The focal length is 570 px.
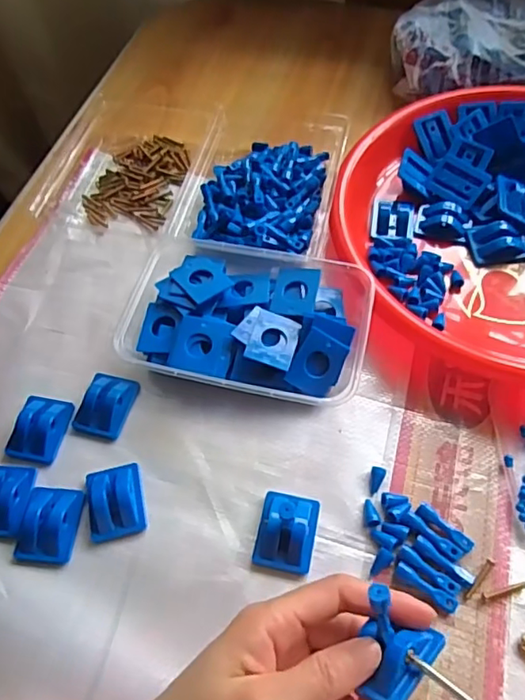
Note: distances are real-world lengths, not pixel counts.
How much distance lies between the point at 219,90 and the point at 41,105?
37.5 centimetres

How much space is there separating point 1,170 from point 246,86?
0.437 metres

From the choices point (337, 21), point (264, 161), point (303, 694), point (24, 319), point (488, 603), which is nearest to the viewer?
point (303, 694)

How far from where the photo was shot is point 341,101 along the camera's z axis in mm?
575

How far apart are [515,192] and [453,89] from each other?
0.144 meters

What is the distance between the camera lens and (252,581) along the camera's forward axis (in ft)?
1.088

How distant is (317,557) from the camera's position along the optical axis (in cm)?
33.7

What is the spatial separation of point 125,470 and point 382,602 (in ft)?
0.611

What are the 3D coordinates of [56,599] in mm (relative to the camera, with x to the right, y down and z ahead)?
(-122, 147, 334)

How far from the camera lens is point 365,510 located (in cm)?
35.1

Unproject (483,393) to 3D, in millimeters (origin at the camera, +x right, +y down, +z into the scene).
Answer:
(151, 30, 390)

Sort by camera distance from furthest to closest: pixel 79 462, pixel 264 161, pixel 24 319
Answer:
1. pixel 264 161
2. pixel 24 319
3. pixel 79 462

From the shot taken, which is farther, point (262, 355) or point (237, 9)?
point (237, 9)

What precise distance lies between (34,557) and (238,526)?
124 millimetres

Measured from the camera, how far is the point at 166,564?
33.8 cm

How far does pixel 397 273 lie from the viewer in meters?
0.437

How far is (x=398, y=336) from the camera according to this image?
0.416m

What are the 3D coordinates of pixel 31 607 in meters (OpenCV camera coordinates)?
(-0.136, 0.151, 0.331)

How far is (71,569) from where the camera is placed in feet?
1.117

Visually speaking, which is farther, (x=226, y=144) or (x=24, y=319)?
(x=226, y=144)

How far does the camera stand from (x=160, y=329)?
40.4cm

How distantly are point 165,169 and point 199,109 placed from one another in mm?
101

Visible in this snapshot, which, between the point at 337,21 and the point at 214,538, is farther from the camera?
the point at 337,21
